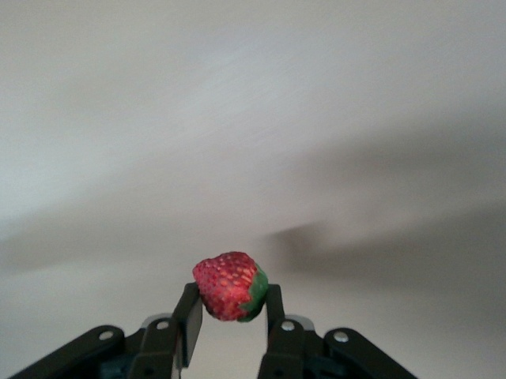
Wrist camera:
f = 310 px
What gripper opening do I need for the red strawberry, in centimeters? 3.1
